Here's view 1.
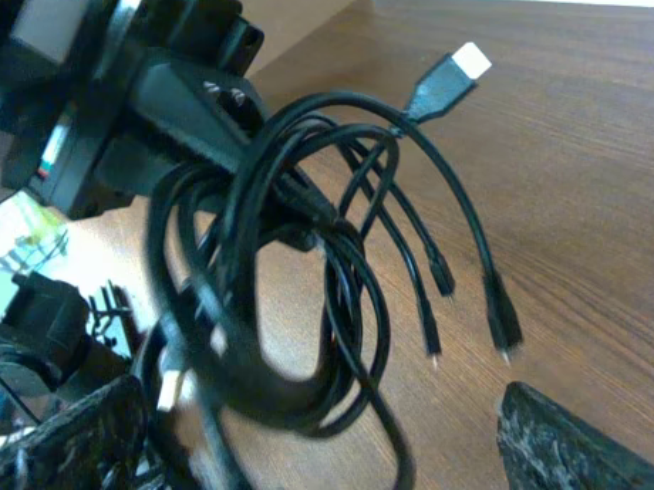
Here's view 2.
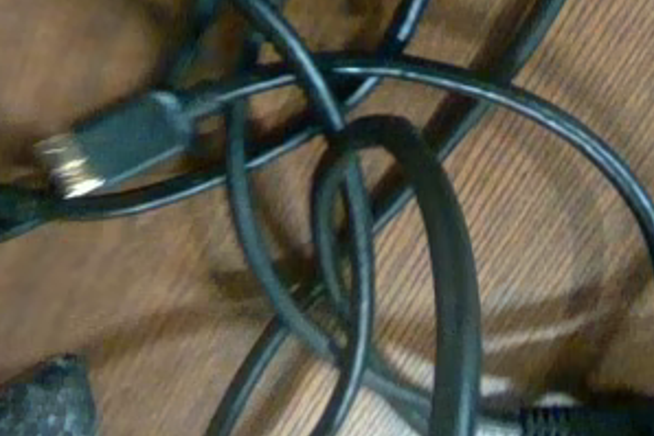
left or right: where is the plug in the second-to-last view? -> right
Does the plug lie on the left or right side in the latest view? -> left
